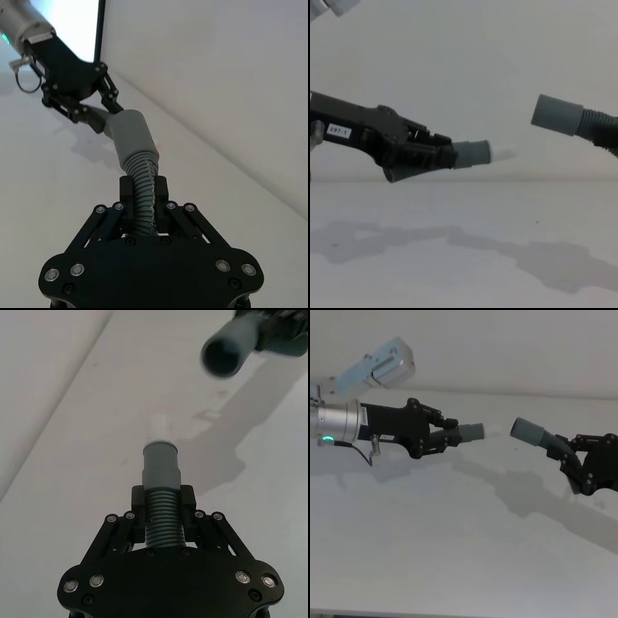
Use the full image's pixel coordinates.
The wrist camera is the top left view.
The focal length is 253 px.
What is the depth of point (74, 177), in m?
0.38
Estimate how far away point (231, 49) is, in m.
0.43
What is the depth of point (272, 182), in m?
0.42
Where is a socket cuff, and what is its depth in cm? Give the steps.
Position in the image: (131, 137)
Edges: (114, 145), (149, 131)
Size in the image = √((149 − 114)² + (145 − 131)²) = 38 px
Real size ≈ 2.7 cm
Depth = focal length × real size / size in the image = 253 × 2.7 / 38 = 18.0 cm
